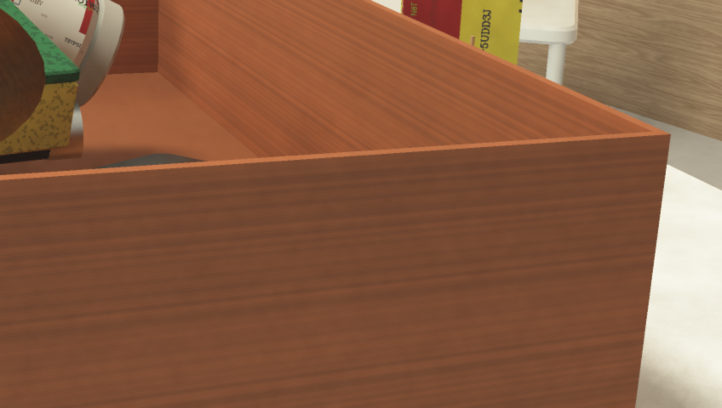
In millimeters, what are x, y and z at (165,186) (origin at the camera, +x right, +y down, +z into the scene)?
(-53, -5, 373)

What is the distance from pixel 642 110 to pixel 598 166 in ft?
10.635

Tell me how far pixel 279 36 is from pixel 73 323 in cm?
39.5

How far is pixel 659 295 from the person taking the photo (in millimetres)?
631

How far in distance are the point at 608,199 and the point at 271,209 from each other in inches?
4.50

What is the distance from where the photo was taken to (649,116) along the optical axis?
3578 millimetres

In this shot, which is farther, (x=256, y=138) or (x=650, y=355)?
(x=256, y=138)

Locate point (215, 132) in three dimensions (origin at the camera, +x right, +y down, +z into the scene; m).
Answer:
(-0.090, -0.044, 0.844)

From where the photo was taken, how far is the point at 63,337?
37.5 centimetres

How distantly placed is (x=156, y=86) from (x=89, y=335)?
0.585 meters

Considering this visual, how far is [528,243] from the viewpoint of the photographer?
42.8 centimetres

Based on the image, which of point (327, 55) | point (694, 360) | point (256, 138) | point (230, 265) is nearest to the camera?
point (230, 265)

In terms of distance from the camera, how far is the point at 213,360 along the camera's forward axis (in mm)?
396

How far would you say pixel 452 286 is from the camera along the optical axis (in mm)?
422

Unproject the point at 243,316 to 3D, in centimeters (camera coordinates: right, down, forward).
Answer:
(-3.4, 3.3, 39.6)

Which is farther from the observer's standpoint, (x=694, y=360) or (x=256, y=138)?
(x=256, y=138)

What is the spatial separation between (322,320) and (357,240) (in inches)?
1.03

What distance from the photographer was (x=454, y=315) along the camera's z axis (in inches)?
16.74

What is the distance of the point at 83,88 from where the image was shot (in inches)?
28.09

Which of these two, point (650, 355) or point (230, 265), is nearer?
point (230, 265)

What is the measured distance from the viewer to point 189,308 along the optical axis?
1.273 ft

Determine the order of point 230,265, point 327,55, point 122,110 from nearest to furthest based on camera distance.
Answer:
point 230,265 → point 327,55 → point 122,110

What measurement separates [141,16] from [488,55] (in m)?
0.485
